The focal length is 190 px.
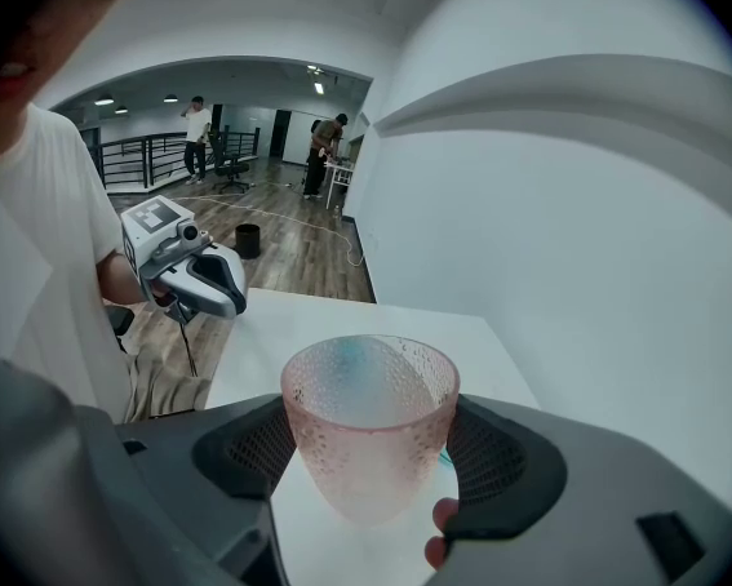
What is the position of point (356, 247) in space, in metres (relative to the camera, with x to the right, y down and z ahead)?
(-0.112, -0.562, 2.369)

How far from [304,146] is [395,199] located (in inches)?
167.68

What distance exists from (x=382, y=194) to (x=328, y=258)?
88.3 cm

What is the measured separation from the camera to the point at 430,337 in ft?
1.31

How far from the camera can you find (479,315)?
61.2cm

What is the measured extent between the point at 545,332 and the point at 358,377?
0.55 m

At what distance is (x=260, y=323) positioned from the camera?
306mm

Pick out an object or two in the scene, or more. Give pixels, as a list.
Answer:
- cup (369, 420)

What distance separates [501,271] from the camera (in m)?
0.55

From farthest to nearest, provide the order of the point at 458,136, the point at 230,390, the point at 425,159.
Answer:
the point at 425,159 > the point at 458,136 > the point at 230,390

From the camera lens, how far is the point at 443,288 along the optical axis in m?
0.83

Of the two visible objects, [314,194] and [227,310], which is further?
[314,194]

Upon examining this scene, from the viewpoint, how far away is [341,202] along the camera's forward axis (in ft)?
11.50

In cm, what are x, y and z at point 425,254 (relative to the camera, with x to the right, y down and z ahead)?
(31.6, -20.5, 101.2)

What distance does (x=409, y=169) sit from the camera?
1.37m

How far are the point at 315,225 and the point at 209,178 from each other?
10.313 feet

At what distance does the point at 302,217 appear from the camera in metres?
2.67

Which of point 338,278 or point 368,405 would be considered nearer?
point 368,405
